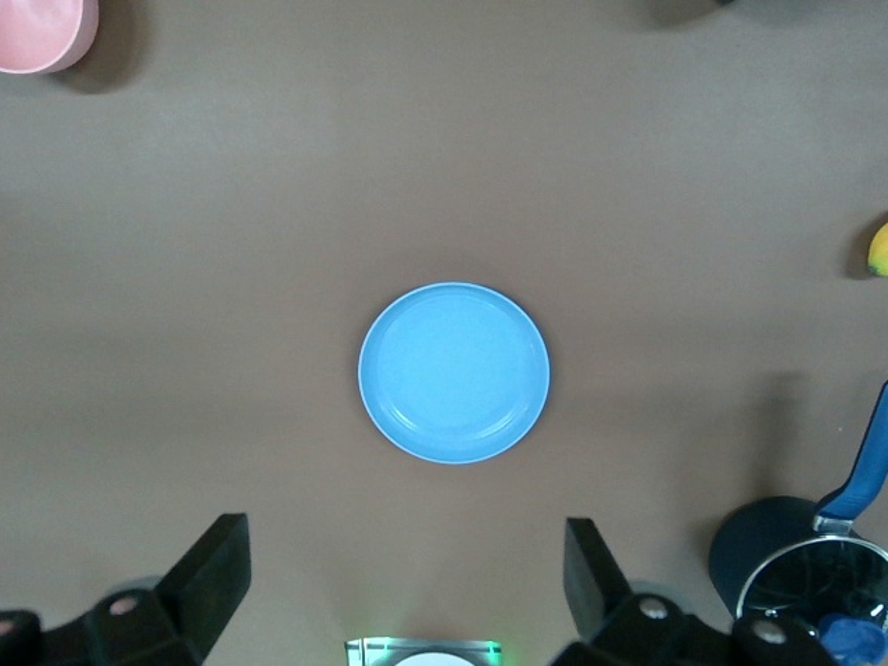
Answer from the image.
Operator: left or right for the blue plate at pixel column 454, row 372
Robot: right
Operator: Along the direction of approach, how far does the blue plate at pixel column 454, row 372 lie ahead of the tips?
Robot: 416 millimetres
